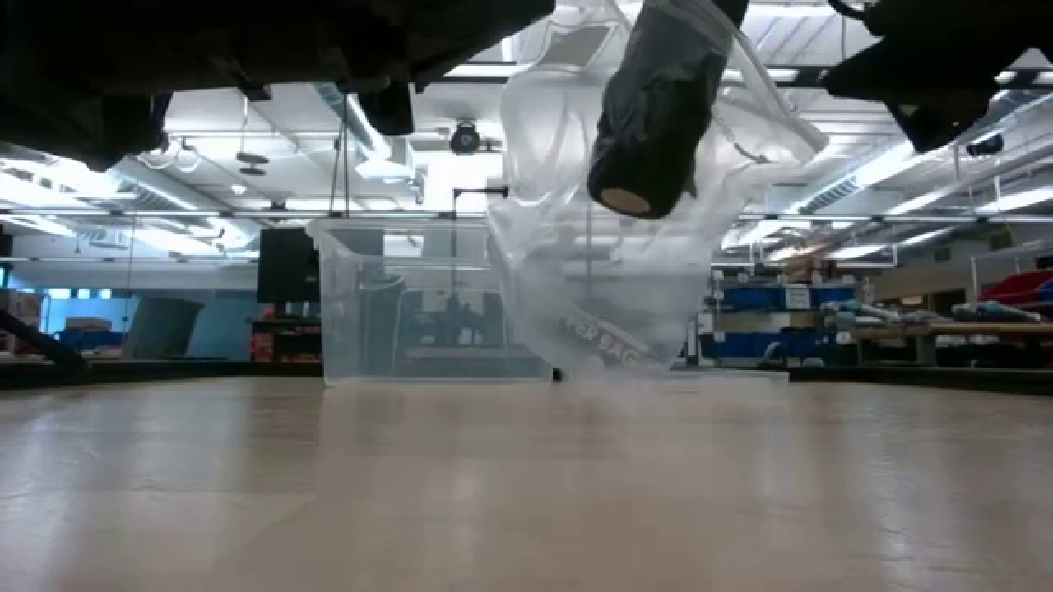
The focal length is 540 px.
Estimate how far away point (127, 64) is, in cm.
21.3
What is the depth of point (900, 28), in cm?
20.2
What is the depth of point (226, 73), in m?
0.22
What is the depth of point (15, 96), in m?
0.21
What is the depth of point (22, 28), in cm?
19.9
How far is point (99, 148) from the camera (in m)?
0.26
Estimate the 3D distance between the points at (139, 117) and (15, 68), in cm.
6.5
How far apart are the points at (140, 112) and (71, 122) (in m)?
0.06
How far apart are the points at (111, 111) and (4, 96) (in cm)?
3.7
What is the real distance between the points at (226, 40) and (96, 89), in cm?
6.4
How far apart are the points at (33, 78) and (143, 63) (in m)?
0.04
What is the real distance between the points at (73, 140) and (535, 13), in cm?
22.5
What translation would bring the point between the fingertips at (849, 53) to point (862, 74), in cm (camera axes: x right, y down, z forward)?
1.5, 0.3, 1.5
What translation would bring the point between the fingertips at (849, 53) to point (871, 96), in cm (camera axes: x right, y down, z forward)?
2.2, 1.0, 2.0
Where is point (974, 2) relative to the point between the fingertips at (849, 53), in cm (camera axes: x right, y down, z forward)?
2.6, -0.4, -3.1
